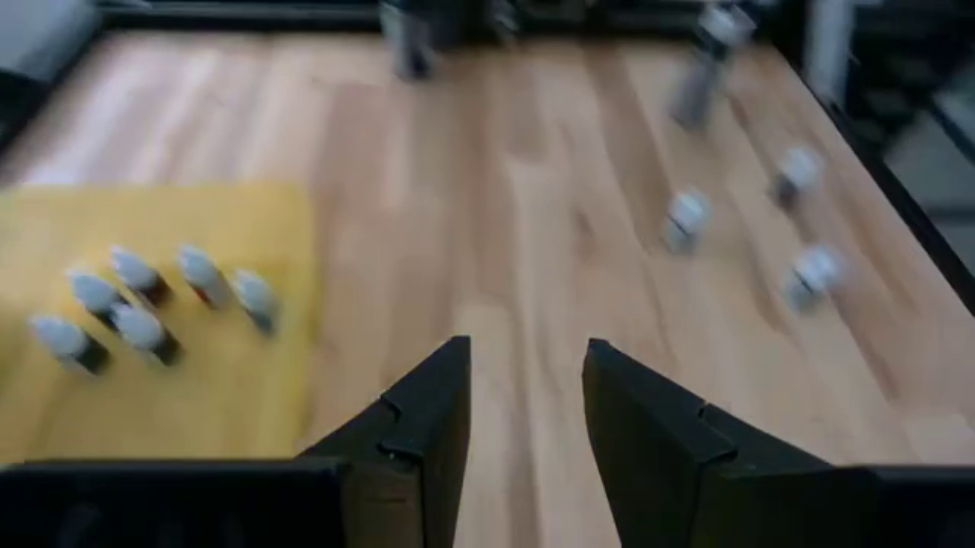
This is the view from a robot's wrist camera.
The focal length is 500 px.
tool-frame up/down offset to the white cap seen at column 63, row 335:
2.4 inches down
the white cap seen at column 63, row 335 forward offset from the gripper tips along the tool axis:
5.4 inches
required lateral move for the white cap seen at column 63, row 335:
Left
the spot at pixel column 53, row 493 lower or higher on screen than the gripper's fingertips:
Lower
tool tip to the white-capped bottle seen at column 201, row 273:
10.2 inches
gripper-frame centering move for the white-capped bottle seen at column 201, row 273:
7.2 inches left, 1.6 inches down
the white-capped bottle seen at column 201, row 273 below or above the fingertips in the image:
Above
